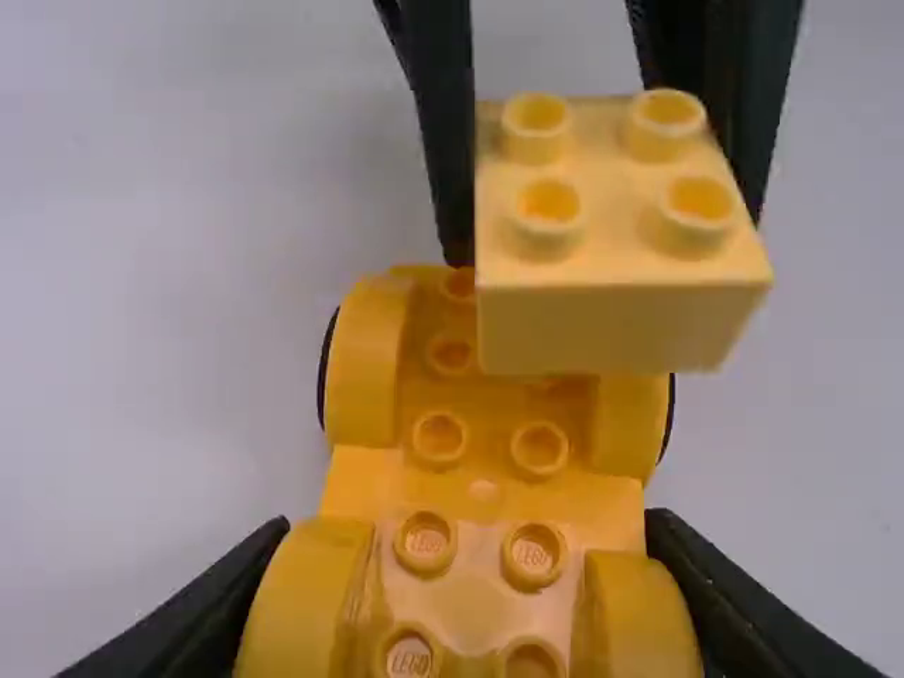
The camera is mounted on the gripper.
The true width of the square yellow block at [615, 233] is 3.1 cm.
Looking through the camera, the square yellow block at [615, 233] is about 6.3 cm away.
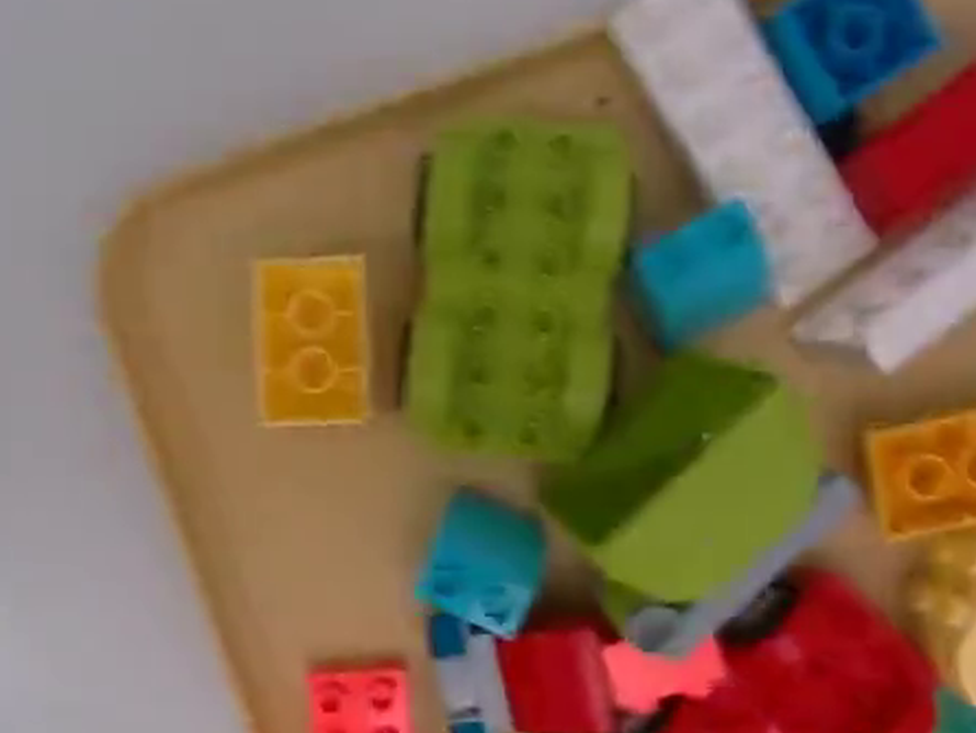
The true width of the small yellow-orange block at [312, 341] is 3.2 cm.
Looking through the camera, the small yellow-orange block at [312, 341] is about 24.7 cm away.
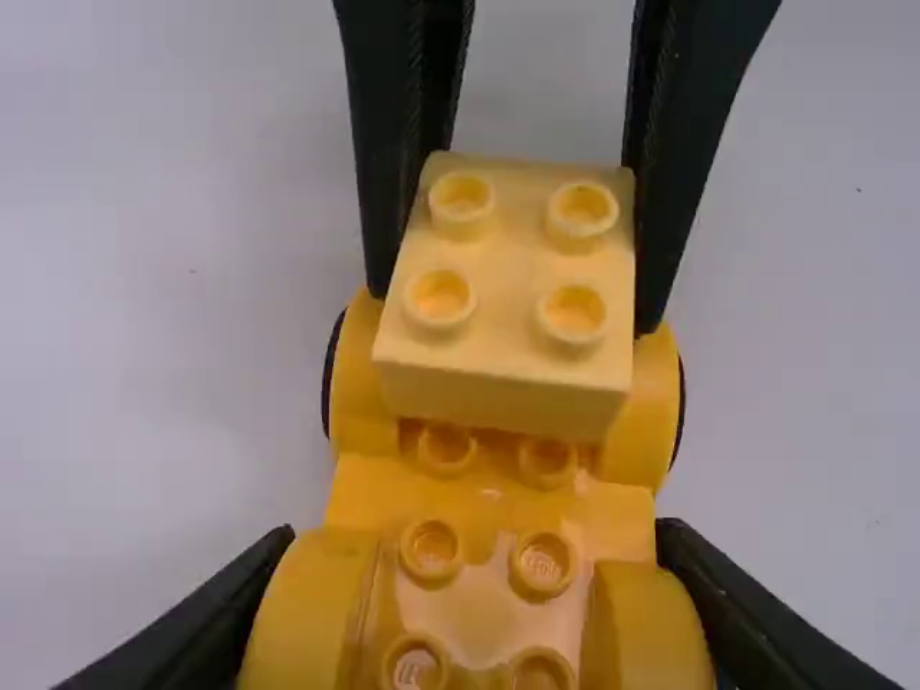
The true width of the pale yellow block at [502, 286] is 3.3 cm.
Looking through the camera, the pale yellow block at [502, 286] is about 7.6 cm away.
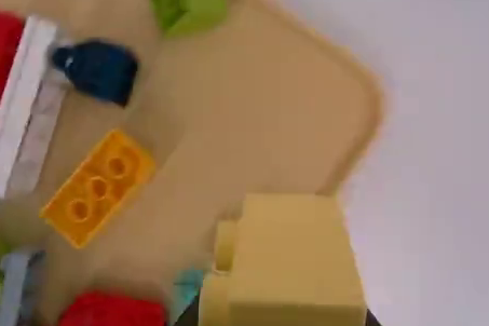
The true width of the orange-yellow brick at [98, 187] is 3.2 cm.
Looking through the camera, the orange-yellow brick at [98, 187] is about 23.7 cm away.
